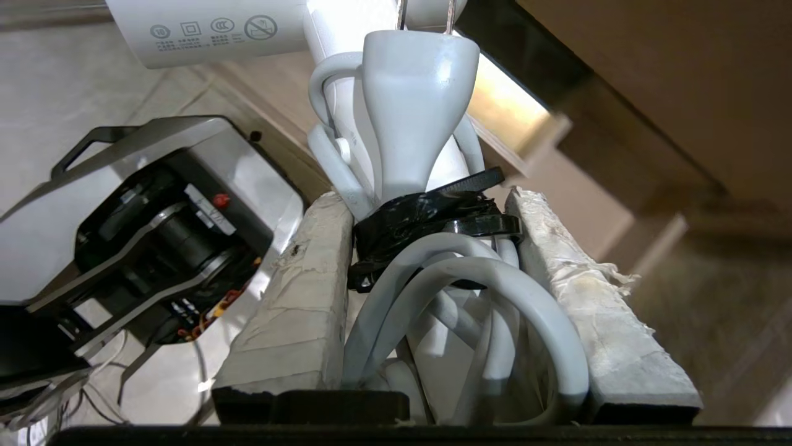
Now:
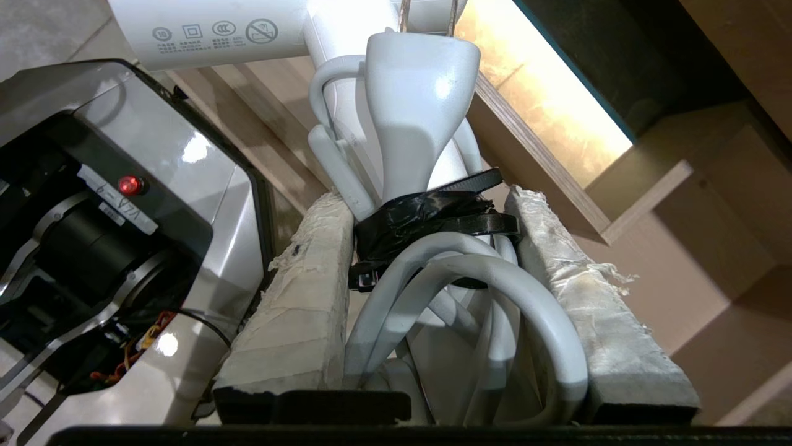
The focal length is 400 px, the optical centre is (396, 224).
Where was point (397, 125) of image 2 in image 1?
moved
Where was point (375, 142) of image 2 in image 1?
moved
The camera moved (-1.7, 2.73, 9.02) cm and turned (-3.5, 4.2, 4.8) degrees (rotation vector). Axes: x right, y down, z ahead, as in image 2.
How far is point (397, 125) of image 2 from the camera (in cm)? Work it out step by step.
In image 1: it moved, so can't triangulate
Depth: about 10.9 cm
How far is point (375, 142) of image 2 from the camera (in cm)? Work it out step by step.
In image 1: it moved, so can't triangulate
Depth: about 11.8 cm
